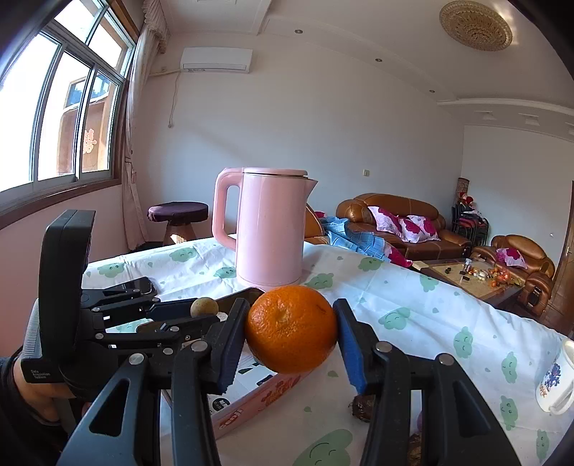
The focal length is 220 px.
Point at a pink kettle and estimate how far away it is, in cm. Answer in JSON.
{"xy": [268, 246], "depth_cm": 39.7}
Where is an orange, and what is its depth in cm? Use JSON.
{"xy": [290, 324], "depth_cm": 9.3}
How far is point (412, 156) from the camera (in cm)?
287.2
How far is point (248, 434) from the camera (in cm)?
15.1
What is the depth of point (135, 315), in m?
0.155
